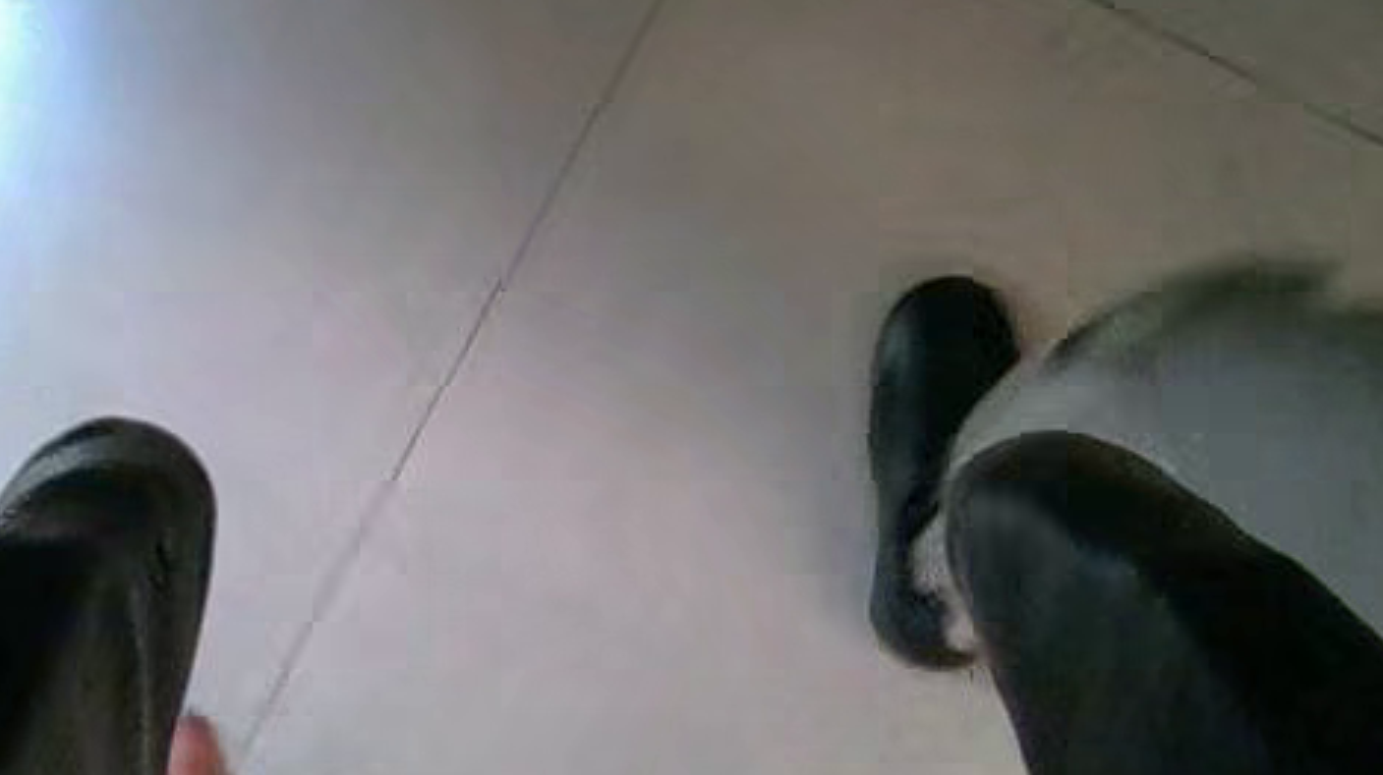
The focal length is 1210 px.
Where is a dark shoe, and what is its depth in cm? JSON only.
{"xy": [945, 352], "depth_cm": 57.9}
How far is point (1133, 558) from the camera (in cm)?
7.6
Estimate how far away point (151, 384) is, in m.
0.698
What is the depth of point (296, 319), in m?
0.675
